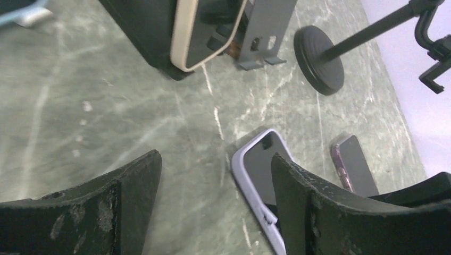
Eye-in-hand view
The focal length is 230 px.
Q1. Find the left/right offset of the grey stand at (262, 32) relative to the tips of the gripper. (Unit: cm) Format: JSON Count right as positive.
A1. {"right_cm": 4.3}

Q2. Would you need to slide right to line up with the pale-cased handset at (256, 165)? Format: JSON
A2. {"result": true}

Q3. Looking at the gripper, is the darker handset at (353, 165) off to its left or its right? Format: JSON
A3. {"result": "right"}

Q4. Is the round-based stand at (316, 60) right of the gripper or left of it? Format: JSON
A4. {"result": "right"}

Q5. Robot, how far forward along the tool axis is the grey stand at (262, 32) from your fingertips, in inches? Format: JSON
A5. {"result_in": 5.5}

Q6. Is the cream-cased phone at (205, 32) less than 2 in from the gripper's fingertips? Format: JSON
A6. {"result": false}

